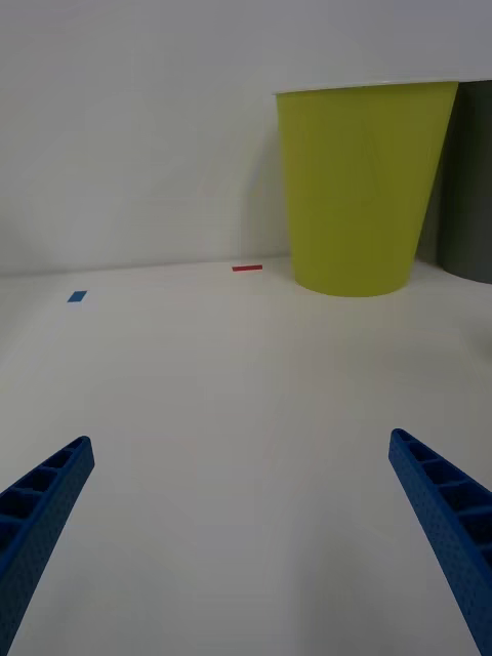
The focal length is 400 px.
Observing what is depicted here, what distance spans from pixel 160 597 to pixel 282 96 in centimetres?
46.7

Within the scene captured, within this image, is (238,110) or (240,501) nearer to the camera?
(240,501)

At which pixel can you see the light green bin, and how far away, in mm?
(361,191), 438 mm

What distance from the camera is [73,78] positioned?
0.518 metres

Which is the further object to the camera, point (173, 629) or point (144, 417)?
point (144, 417)

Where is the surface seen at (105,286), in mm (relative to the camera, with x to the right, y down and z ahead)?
(-205, -64, 591)

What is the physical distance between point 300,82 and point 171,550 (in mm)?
557

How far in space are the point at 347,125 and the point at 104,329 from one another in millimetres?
346

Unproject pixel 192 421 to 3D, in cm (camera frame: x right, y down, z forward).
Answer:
(-4.2, 7.4, 32.4)

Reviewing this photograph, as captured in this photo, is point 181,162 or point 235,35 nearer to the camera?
point 235,35

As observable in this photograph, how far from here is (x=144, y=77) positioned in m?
0.519

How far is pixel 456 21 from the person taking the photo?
510 millimetres

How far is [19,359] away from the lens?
1.406ft

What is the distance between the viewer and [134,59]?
0.510m

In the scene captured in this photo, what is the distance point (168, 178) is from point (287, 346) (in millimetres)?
331

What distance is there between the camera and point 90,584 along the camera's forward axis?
8.52 inches

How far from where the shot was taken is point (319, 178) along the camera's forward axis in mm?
447

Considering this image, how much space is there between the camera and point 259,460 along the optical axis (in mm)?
285
